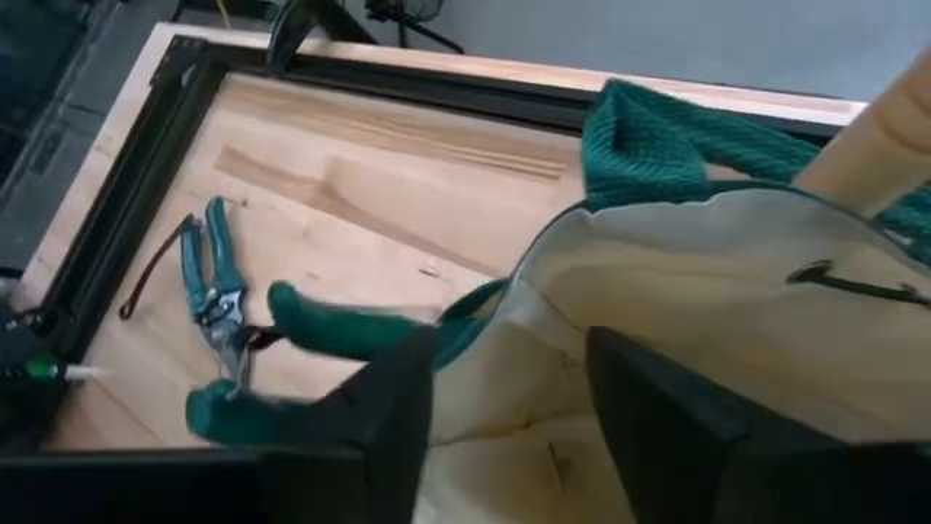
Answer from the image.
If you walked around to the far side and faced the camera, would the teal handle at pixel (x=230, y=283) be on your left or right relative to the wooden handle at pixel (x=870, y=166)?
right
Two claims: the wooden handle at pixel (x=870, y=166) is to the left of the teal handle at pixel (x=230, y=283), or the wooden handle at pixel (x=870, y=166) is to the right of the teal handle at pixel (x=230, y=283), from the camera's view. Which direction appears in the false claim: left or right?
left
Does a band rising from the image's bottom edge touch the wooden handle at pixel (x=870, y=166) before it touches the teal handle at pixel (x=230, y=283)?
no
